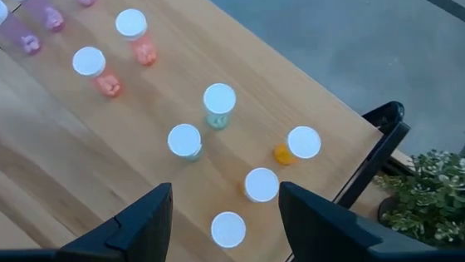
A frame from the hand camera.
Question: To put a marker next to the white cap @ x=303, y=136 on the side farthest from the bottle @ x=89, y=58, should it go on the left or right of the white cap @ x=303, y=136 in the photo?
Answer: Right

Question: If you listed the objects in the order a Hebrew reader scans a line, which comes first, the bottle @ x=89, y=58 or the white cap @ x=303, y=136?
Answer: The white cap

